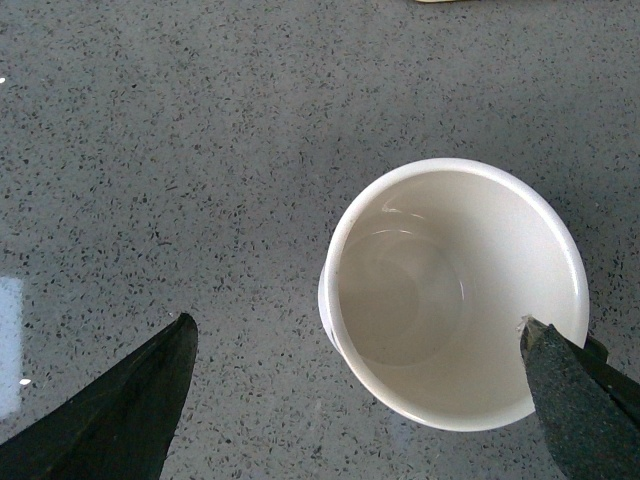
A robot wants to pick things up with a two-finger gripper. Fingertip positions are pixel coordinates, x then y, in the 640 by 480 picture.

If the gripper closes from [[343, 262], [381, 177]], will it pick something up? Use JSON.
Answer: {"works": false, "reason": "finger_hits_object"}

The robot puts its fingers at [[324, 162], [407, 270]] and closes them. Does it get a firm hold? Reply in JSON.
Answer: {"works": true}

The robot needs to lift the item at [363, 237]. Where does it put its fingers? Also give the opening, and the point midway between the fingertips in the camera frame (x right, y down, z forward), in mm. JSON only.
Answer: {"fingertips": [[386, 165], [409, 236]], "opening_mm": 32, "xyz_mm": [34, -20, 171]}

